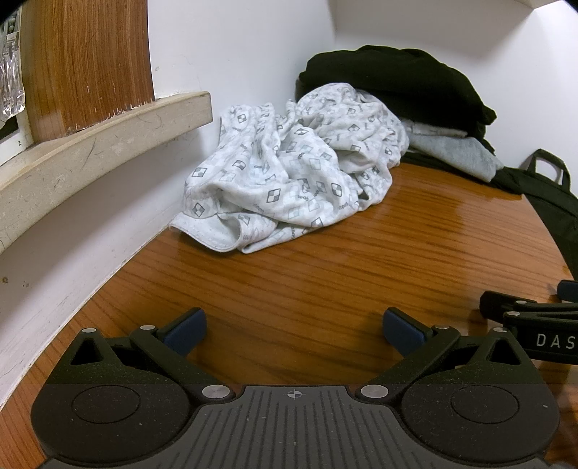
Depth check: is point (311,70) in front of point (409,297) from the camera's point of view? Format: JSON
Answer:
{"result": false}
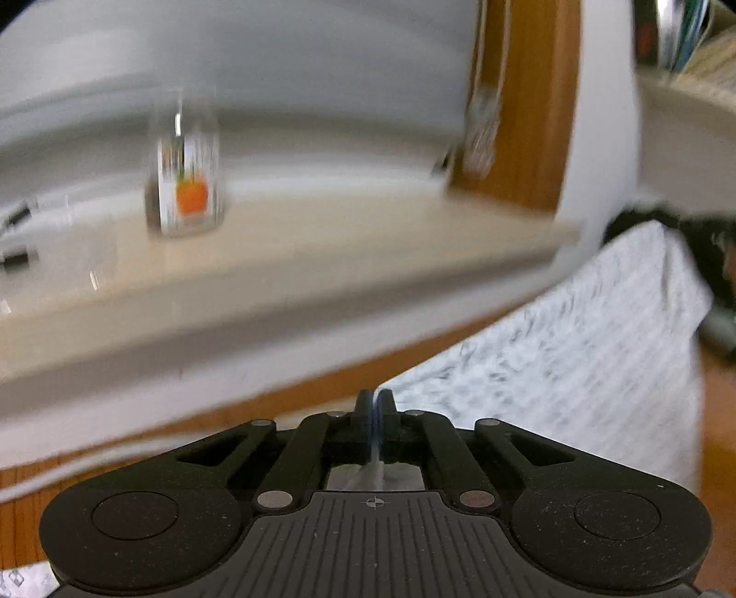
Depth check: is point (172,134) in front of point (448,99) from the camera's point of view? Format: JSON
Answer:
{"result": true}
